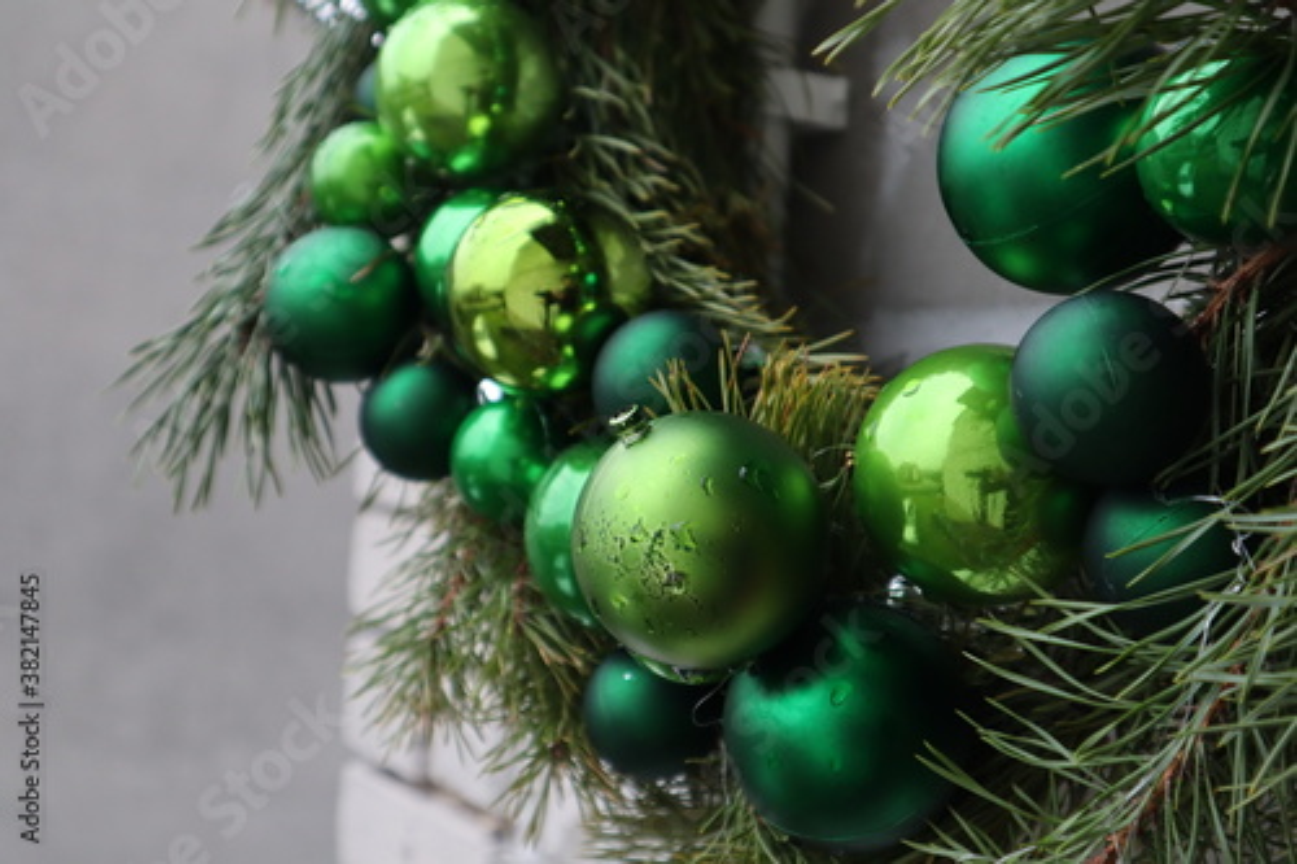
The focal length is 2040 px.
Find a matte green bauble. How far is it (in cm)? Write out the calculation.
Position in the image: (701, 540)
Edges: (688, 668), (712, 413)
Size in the image = sqrt((712 - 688)^2 + (668 - 413)^2) = 256 px
Real size: about 6.0 cm
Depth = focal length * real size / size in the image = 2040 * 6.0 / 256 = 47.8 cm
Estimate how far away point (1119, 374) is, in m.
0.430
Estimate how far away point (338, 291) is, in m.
0.622
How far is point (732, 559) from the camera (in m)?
0.473
